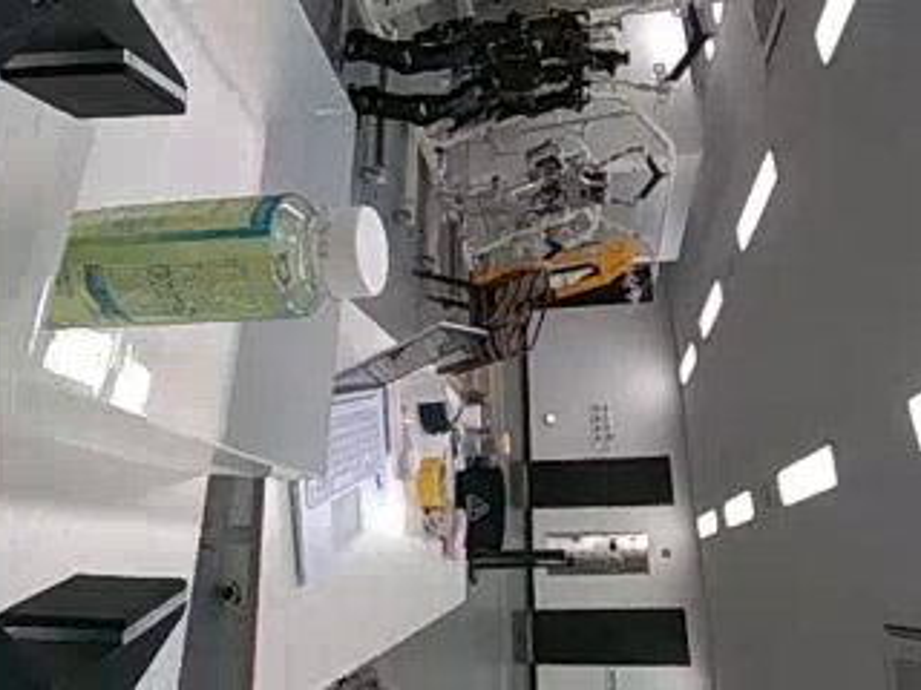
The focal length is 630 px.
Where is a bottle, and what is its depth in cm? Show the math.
Location: (208, 263)
Edge pixels: (213, 199), (218, 320)
Span in pixels = √((218 − 213)² + (320 − 199)²) = 121 px
Real span ≈ 5.2 cm
Depth = focal length × real span / span in pixels = 630 × 5.2 / 121 = 27.1 cm
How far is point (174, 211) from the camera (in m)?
0.268
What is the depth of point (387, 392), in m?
1.202
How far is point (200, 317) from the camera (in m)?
0.278
